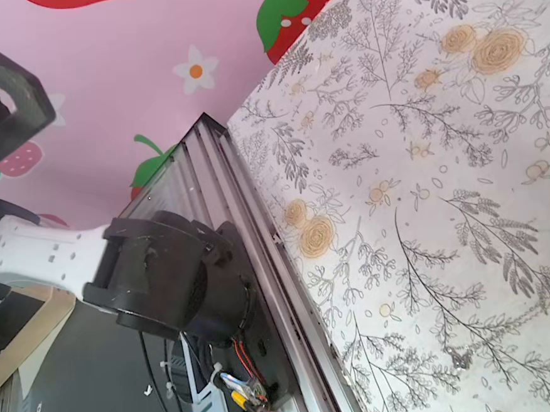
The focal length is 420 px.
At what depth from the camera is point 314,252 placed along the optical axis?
0.39m

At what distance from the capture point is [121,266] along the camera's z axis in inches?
12.15

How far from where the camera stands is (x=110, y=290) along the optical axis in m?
0.31

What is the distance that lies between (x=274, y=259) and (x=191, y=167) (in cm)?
23.5

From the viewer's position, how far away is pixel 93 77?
1.788ft

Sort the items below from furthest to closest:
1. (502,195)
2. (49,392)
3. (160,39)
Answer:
(49,392) > (160,39) > (502,195)

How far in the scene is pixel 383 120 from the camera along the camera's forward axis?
1.301ft

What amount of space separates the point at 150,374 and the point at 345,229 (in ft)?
0.88

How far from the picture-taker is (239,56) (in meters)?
0.60

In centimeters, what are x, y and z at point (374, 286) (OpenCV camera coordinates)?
(7.7, 5.9, 33.6)

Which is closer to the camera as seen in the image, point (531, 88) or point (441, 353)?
point (441, 353)

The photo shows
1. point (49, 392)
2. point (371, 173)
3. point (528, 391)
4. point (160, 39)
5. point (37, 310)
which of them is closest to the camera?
point (528, 391)

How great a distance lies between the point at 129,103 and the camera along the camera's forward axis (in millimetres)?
583

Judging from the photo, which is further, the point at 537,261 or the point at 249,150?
the point at 249,150

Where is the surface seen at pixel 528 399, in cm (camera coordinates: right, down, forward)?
(14.1, 10.1, 24.6)

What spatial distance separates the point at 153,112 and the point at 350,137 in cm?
31.7

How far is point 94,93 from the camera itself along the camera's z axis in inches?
21.93

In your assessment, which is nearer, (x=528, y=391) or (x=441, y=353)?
(x=528, y=391)

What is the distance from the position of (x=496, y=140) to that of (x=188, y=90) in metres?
0.42

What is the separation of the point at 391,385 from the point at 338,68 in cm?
31.0

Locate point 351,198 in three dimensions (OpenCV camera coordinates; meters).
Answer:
(0.068, -0.006, 0.385)

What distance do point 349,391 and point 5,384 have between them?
695mm

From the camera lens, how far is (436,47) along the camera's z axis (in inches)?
15.36
